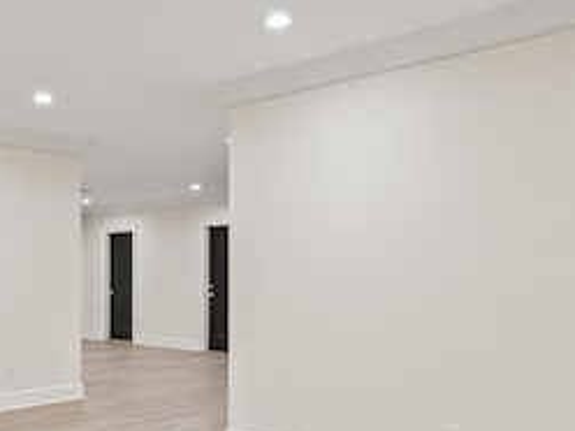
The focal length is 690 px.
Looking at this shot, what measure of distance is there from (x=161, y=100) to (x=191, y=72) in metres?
0.79

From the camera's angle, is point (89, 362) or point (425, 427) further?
point (89, 362)

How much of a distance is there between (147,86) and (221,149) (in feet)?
8.52

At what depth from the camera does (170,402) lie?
6589 millimetres

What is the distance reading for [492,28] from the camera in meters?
3.90

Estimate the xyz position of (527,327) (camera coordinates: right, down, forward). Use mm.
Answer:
(1167, 578, 3738)

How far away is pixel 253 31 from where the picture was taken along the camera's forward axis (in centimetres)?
391

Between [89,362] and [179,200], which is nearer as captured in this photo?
[89,362]

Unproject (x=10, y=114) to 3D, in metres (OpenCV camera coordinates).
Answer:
(-2.30, -0.84, 5.51)

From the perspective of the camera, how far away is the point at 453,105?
4.06 meters

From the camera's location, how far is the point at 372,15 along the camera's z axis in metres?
3.79

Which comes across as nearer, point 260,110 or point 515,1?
point 515,1

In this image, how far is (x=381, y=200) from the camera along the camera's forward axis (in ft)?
13.9

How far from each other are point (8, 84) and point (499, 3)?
3113 millimetres

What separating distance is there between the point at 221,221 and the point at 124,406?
549 cm

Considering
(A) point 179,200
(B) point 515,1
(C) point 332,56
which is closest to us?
(B) point 515,1

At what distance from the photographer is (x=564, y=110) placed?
3.74m

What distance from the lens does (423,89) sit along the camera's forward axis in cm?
416

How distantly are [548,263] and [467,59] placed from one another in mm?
1167

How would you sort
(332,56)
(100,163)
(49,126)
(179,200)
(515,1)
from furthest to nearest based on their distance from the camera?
(179,200), (100,163), (49,126), (332,56), (515,1)

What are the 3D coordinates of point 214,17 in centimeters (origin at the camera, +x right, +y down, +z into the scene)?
(-40, -102, 367)

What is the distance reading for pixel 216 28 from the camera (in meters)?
3.84

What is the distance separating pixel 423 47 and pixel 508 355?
1.72 m
